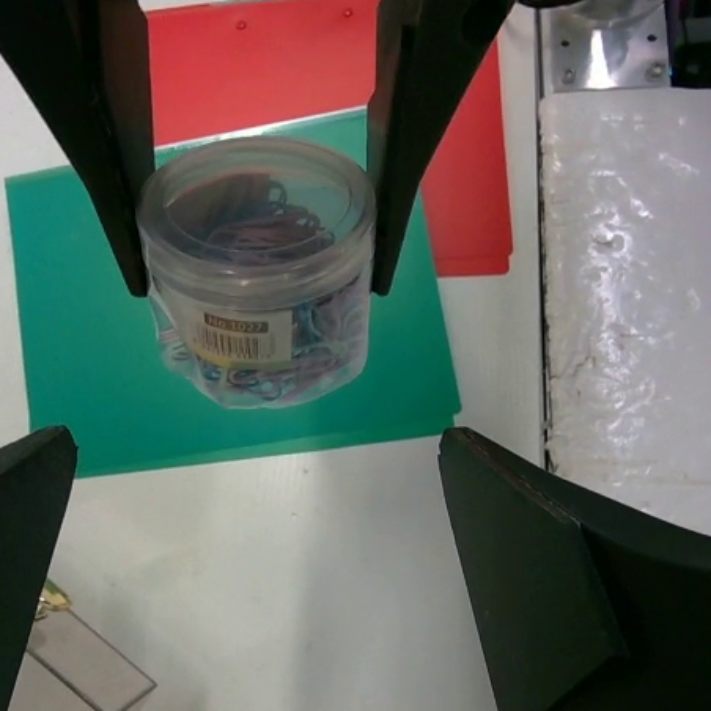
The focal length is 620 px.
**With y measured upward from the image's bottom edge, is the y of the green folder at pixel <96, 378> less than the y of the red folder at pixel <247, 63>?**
yes

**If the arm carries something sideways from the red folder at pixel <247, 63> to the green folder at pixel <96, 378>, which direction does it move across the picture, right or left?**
left

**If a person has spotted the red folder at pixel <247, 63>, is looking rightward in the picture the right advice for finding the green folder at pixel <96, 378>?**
no

